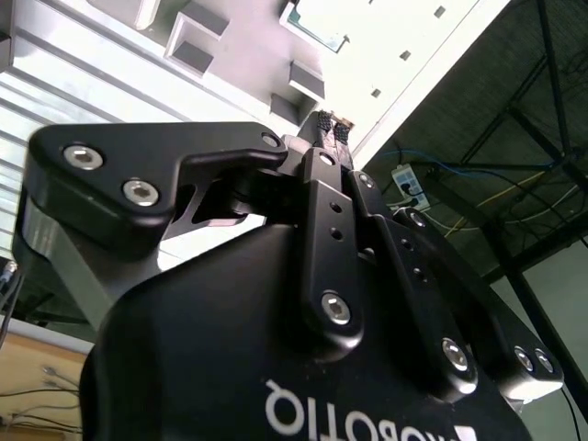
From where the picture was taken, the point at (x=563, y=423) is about 42.6 in away.
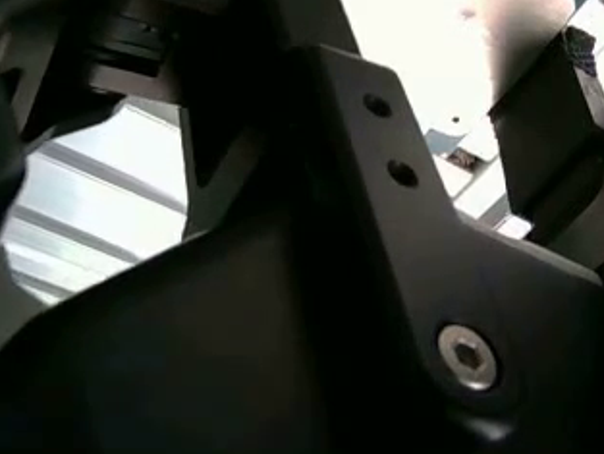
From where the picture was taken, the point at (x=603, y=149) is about 5.3 in away.
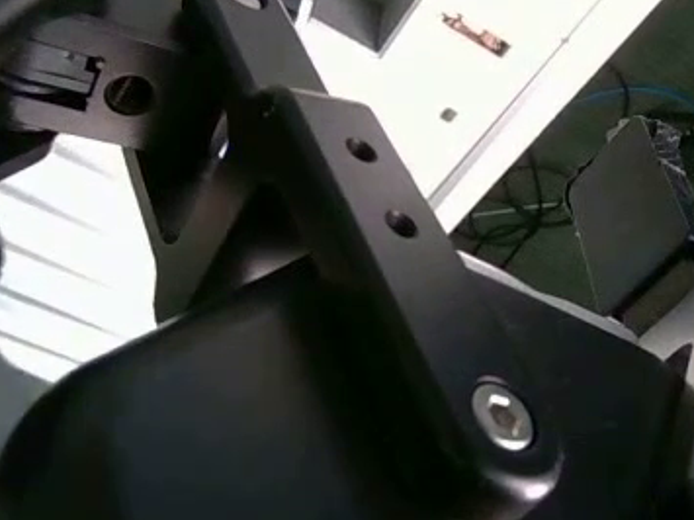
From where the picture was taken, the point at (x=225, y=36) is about 4.0 in away.
